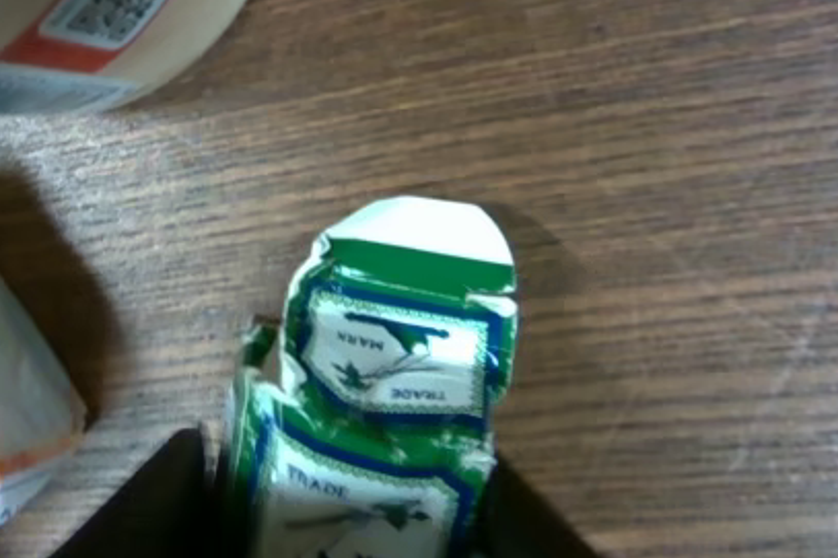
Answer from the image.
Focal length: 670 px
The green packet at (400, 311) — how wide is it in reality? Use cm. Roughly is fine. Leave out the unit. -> 3
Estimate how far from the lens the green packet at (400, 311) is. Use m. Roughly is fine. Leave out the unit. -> 0.08
